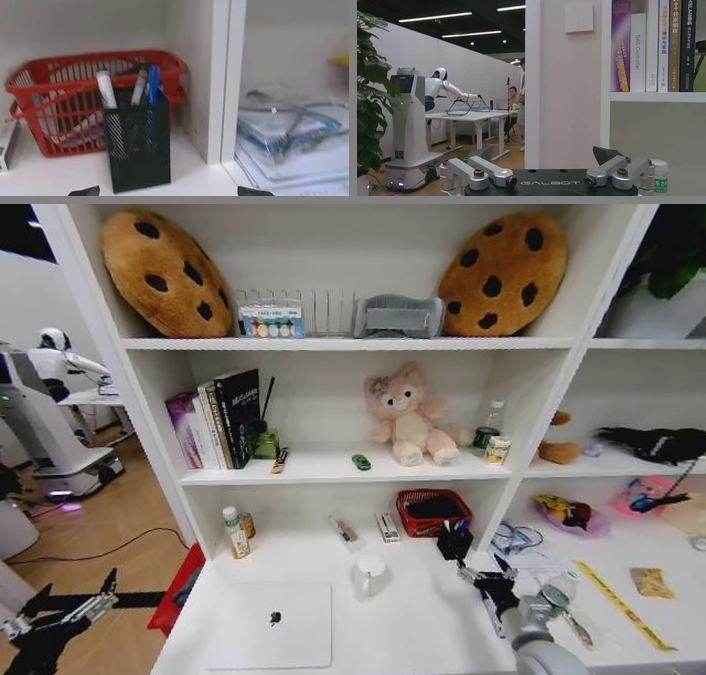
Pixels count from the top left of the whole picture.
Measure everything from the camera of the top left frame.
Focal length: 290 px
How about the pen cup seen at <138, 146>, does it exceed 5 inches across?

nope

Quick one: depth of the pen cup seen at <138, 146>, in inches?

12.8 inches

